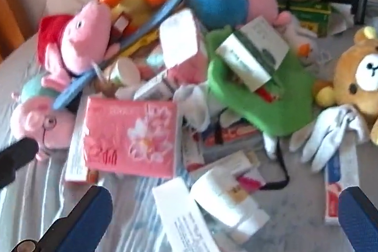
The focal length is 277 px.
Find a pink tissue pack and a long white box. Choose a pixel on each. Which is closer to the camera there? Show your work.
Pink tissue pack: at (130, 138), depth ≈ 28.9 cm
Long white box: at (190, 227), depth ≈ 24.9 cm
Compare the depths: 24.9 < 28.9
Closer to the camera: long white box
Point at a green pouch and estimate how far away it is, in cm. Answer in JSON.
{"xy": [262, 93], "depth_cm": 35.8}
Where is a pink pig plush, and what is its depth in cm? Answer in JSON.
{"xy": [82, 38], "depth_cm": 35.7}
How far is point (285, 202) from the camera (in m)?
0.30
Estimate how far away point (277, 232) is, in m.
0.28
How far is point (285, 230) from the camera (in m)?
0.28
